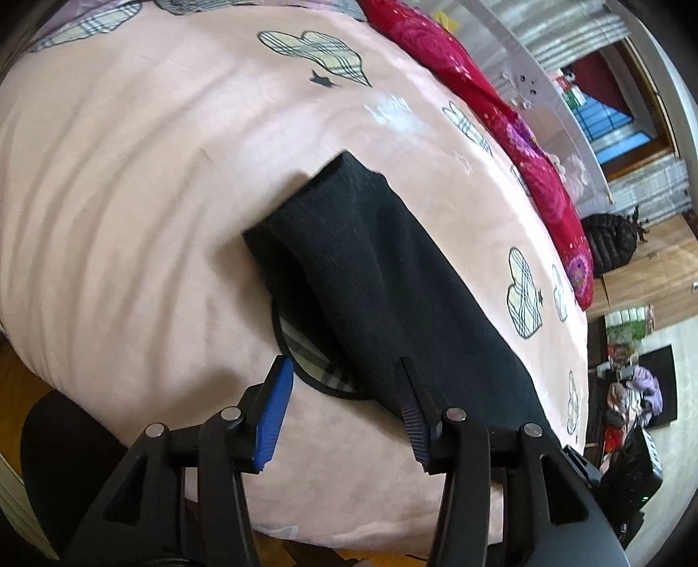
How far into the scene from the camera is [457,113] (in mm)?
577

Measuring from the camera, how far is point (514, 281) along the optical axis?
0.441m

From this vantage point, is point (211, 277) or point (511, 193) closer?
point (211, 277)

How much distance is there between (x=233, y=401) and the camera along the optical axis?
5.60 inches

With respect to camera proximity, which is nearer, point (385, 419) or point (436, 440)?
point (436, 440)

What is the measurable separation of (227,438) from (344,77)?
1.490 feet

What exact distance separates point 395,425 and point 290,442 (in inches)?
3.62

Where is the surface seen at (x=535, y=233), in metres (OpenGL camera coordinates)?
(0.594, 0.187, -0.664)

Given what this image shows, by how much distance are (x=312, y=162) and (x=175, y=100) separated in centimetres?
14.7

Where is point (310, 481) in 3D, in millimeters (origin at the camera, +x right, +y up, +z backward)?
(-22, -127, -150)

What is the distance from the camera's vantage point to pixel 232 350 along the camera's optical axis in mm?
151

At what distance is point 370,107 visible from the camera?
325 millimetres

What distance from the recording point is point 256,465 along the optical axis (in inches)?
2.42

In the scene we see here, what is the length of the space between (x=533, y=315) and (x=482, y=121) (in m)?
0.688

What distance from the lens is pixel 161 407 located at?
0.115 meters

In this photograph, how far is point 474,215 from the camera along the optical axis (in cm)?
40.9

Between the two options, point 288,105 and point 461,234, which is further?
point 461,234
